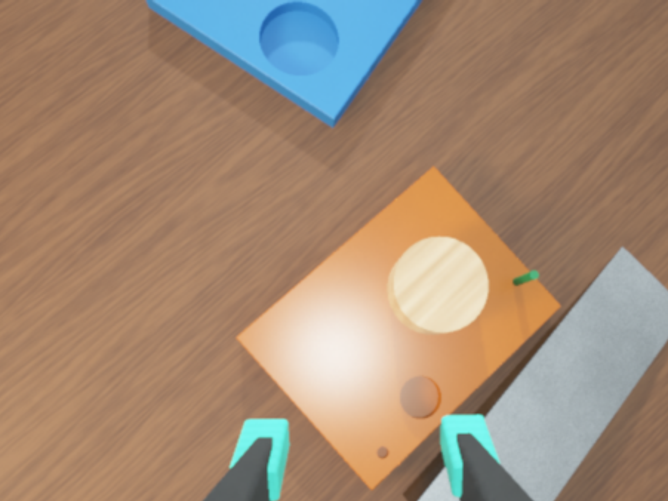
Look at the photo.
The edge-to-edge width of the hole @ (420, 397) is 2.1 cm.
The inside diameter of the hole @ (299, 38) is 4.3 cm.
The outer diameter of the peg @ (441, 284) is 4.6 cm.
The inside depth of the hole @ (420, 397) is 0.8 cm.
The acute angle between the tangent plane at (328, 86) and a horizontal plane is 0 degrees.
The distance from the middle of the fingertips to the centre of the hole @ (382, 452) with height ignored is 3.8 cm.
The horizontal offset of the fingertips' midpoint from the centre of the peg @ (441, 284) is 7.1 cm.
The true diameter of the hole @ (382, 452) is 0.6 cm.
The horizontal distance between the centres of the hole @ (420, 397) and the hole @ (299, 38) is 20.3 cm.
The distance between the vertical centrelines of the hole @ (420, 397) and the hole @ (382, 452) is 3.3 cm.
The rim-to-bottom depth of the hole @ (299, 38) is 0.9 cm.
